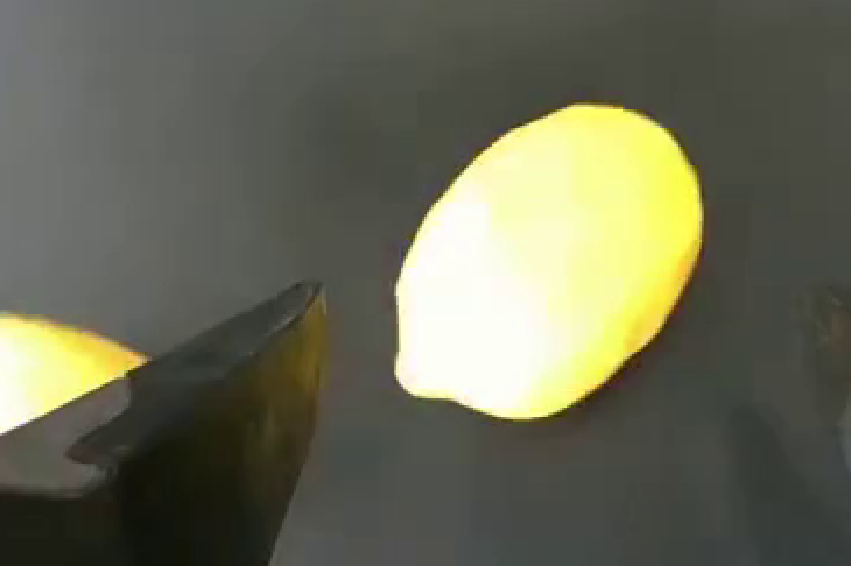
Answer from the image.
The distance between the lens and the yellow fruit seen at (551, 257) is 14.4 cm.
